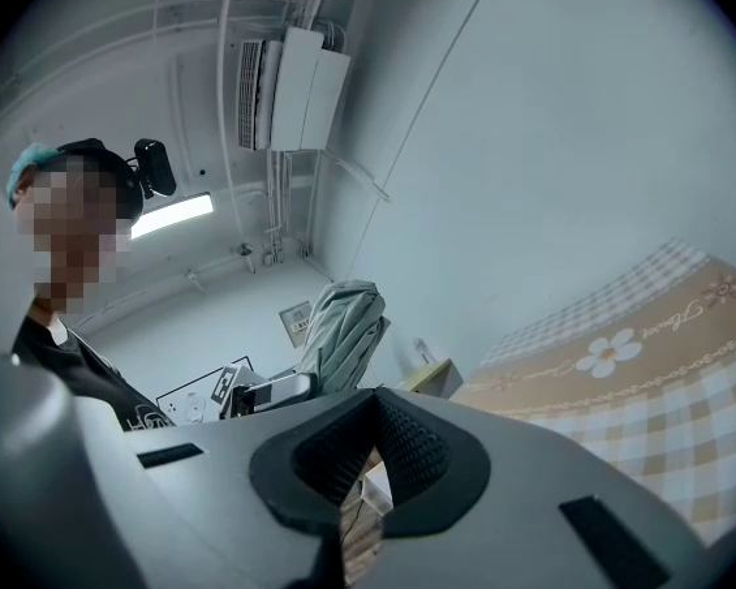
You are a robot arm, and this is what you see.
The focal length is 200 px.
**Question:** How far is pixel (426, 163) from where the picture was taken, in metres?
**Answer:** 1.081 metres or so.

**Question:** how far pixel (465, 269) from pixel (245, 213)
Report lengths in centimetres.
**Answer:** The distance is about 256.4 centimetres.

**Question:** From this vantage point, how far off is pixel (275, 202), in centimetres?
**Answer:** 214.4 centimetres from the camera.

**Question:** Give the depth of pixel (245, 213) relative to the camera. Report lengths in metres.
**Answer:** About 2.180 metres.

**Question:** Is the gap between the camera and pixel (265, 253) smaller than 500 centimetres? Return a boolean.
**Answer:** true

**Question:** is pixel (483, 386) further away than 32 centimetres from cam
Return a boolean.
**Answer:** true

